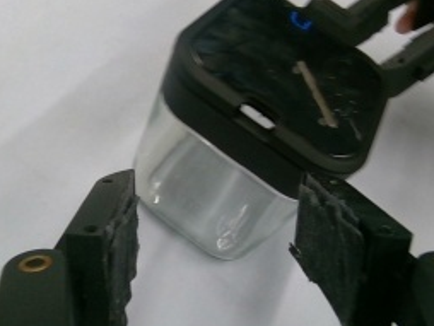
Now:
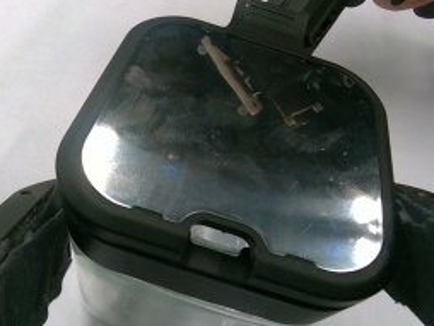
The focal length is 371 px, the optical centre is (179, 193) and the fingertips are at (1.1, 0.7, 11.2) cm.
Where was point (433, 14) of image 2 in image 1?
out of view
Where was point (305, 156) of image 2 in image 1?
[327, 94]
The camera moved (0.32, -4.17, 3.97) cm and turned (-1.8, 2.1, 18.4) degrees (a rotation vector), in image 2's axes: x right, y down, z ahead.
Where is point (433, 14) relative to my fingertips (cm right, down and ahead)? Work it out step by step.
In image 1: out of view, so can't triangulate
Depth by eye ≈ 21.6 cm
Right of the camera ≈ 15.0 cm
Down from the camera ≈ -10.6 cm
From the fingertips = (right, down, depth) - fingertips = (15.0, -10.6, 21.6) - (1.1, 0.7, 11.2) = (13.9, -11.3, 10.4) cm
If I closed now, would that point be between the fingertips? no
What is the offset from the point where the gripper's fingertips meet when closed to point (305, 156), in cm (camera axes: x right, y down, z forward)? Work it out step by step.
In image 1: (327, 94)
Lens distortion: small
With the camera's turn undone = (327, 94) rotated by (1.8, -2.1, -18.4) degrees = (273, 43)
Parallax in y = 43 - 156 = -113 px
Pixels from centre = 43 - 193 = -150 px
Depth = (focal length × move down - pixels from centre × move ahead) / parallax = (371 × (-4.17) - (-150) × 3.97) / (-113) = (-1547.07 - (-595.5)) / (-113) = -951.57 / (-113) = 8.4 cm
Right of the camera = (x - centre x) × depth / focal length = (305 - 179) × 8.4 / 371 = 2.9 cm
Down from the camera = (y - centre y) × depth / focal length = (156 - 193) × 8.4 / 371 = -0.8 cm
From the fingertips = (right, down, depth) - fingertips = (2.9, -0.8, 8.4) - (1.1, 0.7, 11.2) = (1.8, -1.5, -2.8) cm
If I closed now, would that point be between the fingertips? no
